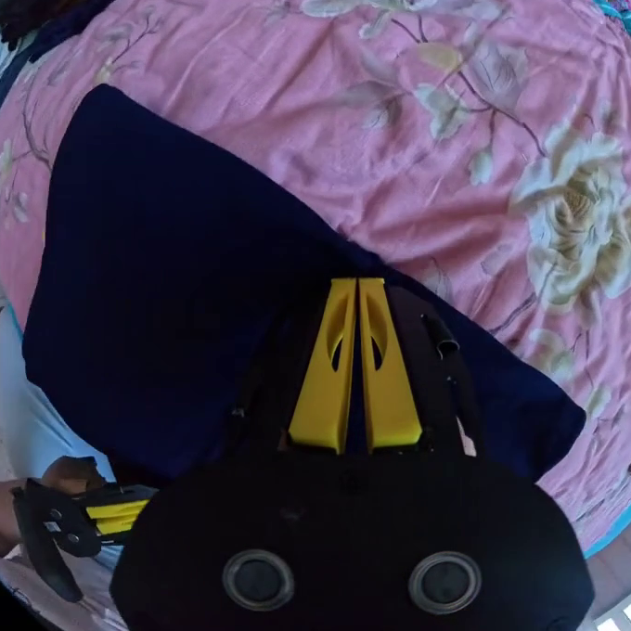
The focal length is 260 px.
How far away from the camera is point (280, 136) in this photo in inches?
5.31

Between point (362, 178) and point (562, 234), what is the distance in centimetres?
16.4

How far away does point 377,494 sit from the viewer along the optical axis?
0.152ft

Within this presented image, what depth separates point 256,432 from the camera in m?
0.07

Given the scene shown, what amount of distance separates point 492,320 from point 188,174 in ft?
0.74

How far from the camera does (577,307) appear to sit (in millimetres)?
139

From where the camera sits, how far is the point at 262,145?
136mm

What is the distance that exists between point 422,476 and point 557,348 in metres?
0.19

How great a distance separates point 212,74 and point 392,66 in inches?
5.00

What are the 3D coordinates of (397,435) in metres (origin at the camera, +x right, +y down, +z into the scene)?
(0.020, 0.031, 0.061)

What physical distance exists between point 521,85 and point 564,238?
128 millimetres

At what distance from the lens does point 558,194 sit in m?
0.13

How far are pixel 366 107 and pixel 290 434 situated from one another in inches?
7.07

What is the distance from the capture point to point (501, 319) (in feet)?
0.49

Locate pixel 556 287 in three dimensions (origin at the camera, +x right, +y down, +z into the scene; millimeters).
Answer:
(183, -16, 143)

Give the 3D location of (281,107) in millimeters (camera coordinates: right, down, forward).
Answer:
(-27, -130, 132)

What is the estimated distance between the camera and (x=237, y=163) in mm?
141

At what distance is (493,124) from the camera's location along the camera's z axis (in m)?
0.12
